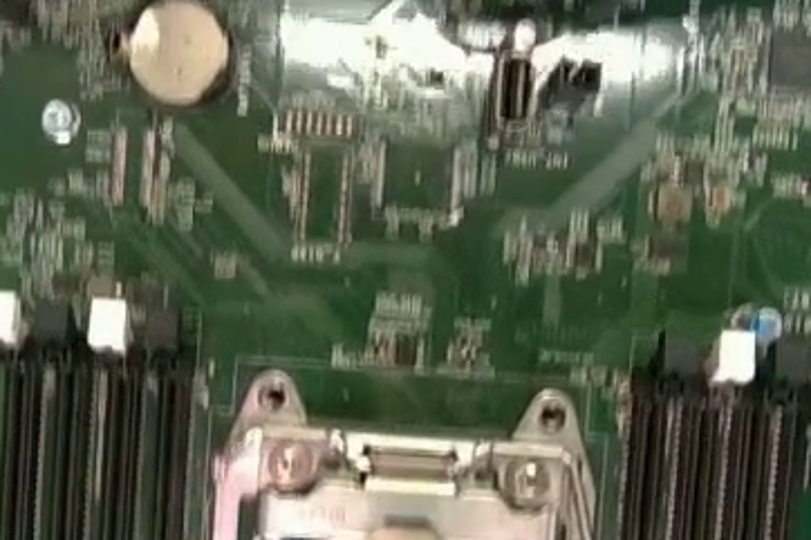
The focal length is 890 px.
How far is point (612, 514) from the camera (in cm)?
17.7
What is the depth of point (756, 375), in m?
0.17
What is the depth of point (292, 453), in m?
0.17
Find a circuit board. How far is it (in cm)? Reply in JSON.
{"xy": [415, 227], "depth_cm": 17.8}
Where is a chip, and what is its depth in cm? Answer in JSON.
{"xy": [798, 52], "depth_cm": 17.7}
